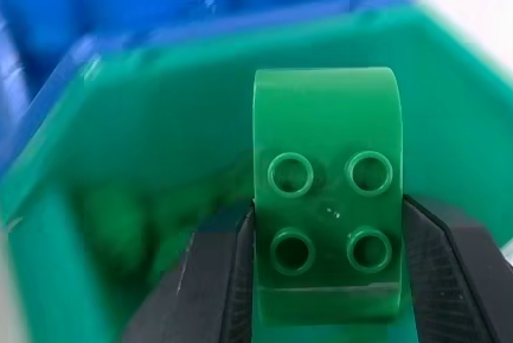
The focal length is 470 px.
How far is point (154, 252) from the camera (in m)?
0.170
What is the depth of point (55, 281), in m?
0.127
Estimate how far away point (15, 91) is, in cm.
16.9
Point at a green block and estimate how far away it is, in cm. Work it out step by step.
Pixel: (325, 194)
Edges: (326, 69), (330, 323)
Apparent size = √((330 − 326)² + (323 − 69)²) = 254 px
Actual size ≈ 5.3 cm
Distance = focal length × actual size ÷ apparent size = 470 × 5.3 ÷ 254 = 9.8 cm
